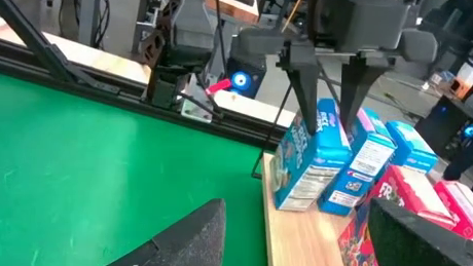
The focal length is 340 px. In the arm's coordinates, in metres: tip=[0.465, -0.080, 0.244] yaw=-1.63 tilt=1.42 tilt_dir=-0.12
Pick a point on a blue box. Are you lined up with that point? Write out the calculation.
Blue box: pixel (311, 157)
Spot straight below the gripper: below the image
Gap right in the image ≈ 0.060 m
Gap up in the image ≈ 0.210 m
Image right, in the arm's axes = (cos(yaw), sin(yaw)) = (cos(-1.63), sin(-1.63)) = (-0.059, -0.998)
Image up, in the arm's axes = (-sin(yaw), cos(yaw)) = (0.998, -0.059)
Move = gap right · image right + gap up · image up = 0.060 · (-0.059, -0.998) + 0.210 · (0.998, -0.059) = (0.206, -0.072) m
New position = tip + move = (0.465, -0.080) + (0.206, -0.072) = (0.671, -0.152) m
Distance to move = √(0.206² + (-0.072)²) = 0.218 m
Lined up (within 0.02 m)? 0.218 ≥ 0.02, so no
